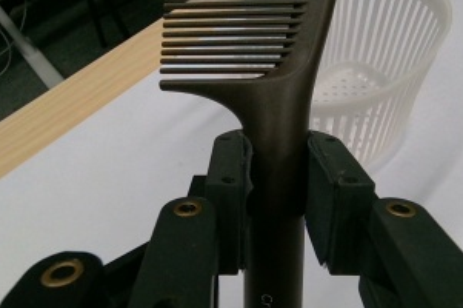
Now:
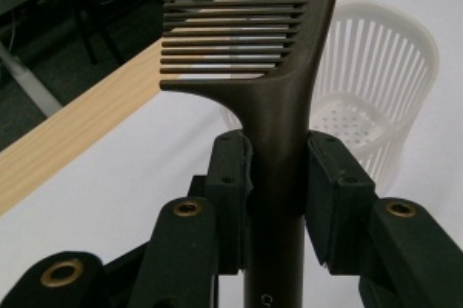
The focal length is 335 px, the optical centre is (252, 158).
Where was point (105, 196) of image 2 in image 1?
[115, 152]
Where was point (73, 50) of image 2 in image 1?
[83, 32]
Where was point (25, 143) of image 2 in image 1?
[37, 105]
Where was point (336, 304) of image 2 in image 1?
hidden
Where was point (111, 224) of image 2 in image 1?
[120, 178]
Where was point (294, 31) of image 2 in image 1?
moved
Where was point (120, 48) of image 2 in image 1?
[131, 31]
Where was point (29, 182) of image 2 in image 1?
[41, 141]
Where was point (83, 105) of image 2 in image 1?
[95, 70]
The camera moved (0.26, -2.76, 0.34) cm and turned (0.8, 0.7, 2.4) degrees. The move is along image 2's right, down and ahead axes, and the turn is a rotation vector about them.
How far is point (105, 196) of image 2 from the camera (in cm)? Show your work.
Match in image 1: (115, 152)
Lens distortion: small
Corrected for the turn = (115, 152) rotated by (-0.8, -0.7, -2.4) degrees = (110, 163)
Parallax in y = 163 - 196 = -33 px
Pixels from centre = 163 - 158 = 5 px
Depth = (focal length * move down - pixels from centre * move ahead) / parallax = (335 * (-2.76) - 5 * 0.34) / (-33) = (-924.6 - 1.7) / (-33) = -926.3 / (-33) = 28.1 cm
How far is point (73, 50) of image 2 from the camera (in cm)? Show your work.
Match in image 1: (83, 32)
Lens distortion: small
Corrected for the turn = (83, 32) rotated by (-0.8, -0.7, -2.4) degrees = (74, 44)
Parallax in y = 44 - 50 = -6 px, too small to triangulate
Depth ≈ 153.7 cm
